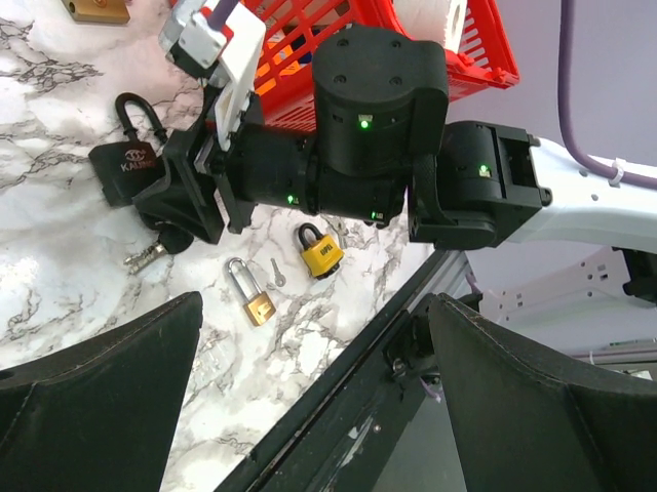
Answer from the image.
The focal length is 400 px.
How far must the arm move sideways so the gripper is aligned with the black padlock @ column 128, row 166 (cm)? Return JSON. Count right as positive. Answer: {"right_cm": -16.2}
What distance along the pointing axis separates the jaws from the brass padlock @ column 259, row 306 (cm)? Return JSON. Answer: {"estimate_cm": 14.3}
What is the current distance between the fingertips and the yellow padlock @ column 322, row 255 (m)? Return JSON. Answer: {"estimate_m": 0.346}
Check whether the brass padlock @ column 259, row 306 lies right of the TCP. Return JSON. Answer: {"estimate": false}
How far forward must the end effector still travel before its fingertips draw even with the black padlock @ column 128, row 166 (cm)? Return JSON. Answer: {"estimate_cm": 18.7}
